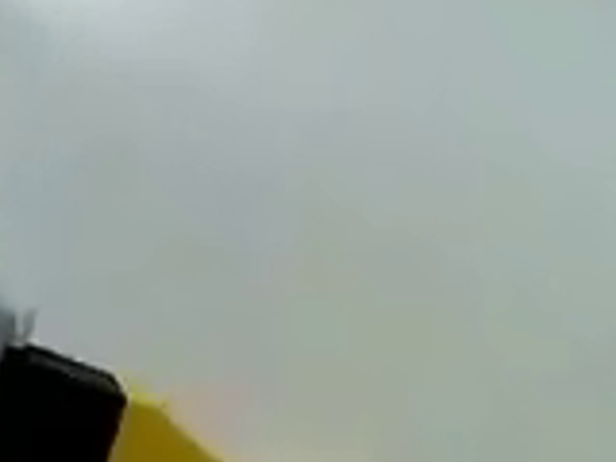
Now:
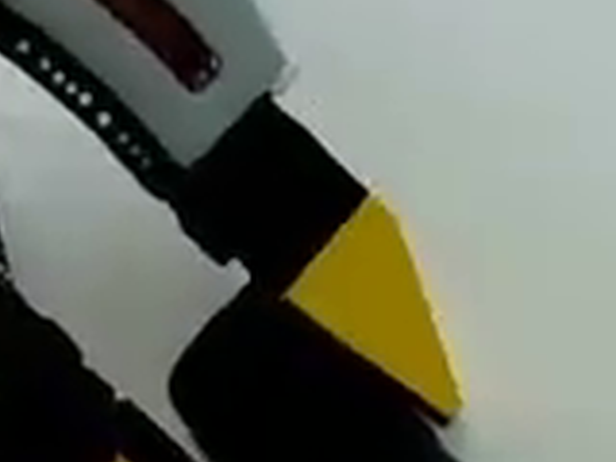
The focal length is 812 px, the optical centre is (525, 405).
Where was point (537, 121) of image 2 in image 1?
[321, 235]
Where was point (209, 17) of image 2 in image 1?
out of view
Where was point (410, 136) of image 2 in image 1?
[218, 290]
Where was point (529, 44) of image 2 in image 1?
[299, 161]
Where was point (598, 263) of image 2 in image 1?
[406, 356]
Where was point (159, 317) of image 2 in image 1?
out of view
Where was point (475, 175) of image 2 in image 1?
[281, 308]
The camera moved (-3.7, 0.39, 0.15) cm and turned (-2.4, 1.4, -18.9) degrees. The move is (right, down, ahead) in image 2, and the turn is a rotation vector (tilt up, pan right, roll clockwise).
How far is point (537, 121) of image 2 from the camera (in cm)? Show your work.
Match in image 1: (321, 235)
Lens distortion: too large to triangulate
Depth ≈ 17.4 cm
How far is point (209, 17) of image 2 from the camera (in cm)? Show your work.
Match in image 1: out of view, so can't triangulate
Depth ≈ 9.4 cm
